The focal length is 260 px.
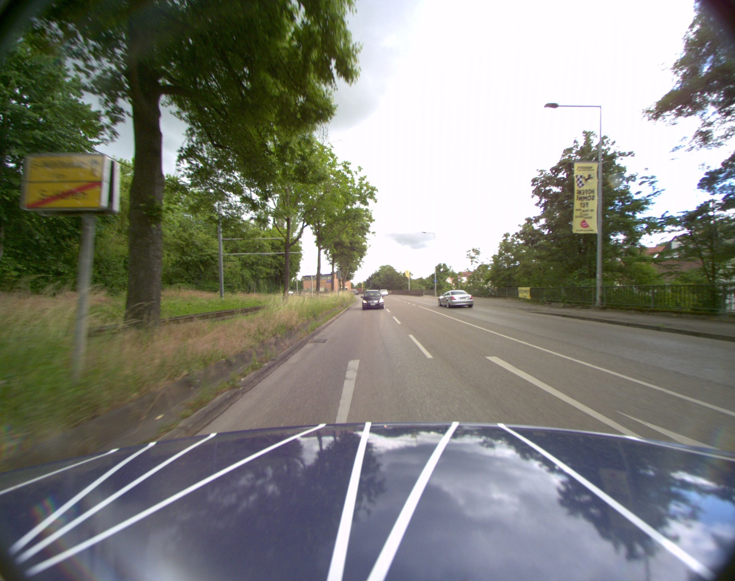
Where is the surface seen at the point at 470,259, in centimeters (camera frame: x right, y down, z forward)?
(1736, -585, 4432)

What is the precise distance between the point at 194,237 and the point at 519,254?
34.2 m

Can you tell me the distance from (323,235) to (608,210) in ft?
66.1

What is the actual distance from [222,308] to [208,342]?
21.5 meters

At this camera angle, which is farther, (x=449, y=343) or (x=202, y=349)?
(x=449, y=343)

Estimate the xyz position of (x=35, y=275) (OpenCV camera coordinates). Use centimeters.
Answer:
(-1791, -96, 1386)

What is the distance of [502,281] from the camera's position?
29.9m

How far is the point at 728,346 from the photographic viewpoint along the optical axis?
617 centimetres

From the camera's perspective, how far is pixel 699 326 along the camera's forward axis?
8232 millimetres

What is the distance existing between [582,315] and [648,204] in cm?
703

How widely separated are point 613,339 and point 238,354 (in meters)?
9.92

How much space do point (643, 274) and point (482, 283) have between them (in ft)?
66.9

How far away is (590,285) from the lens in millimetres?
14514

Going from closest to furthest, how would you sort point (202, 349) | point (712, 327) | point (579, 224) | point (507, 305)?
point (202, 349) < point (712, 327) < point (579, 224) < point (507, 305)

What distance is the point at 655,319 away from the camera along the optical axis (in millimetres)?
10025

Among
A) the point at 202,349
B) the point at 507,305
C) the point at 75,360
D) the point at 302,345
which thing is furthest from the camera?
the point at 507,305

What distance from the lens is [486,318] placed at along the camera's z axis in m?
13.2

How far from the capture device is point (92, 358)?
123 inches

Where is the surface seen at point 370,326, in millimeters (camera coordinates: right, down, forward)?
(79, 1516, 11918)

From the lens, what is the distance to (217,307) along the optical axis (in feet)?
79.8

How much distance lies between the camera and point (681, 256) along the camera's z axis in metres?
12.4

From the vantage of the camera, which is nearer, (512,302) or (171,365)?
(171,365)

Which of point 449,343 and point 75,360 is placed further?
point 449,343
